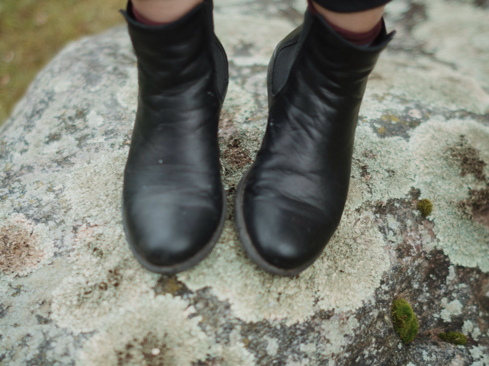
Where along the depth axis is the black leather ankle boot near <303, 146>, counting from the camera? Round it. approx. 40 cm
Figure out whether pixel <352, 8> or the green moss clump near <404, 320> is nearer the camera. pixel <352, 8>
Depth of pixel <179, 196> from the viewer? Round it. approx. 37 cm
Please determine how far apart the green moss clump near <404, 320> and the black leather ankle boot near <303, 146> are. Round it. approx. 20 cm
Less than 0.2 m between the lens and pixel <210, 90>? no
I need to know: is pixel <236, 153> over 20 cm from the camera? yes
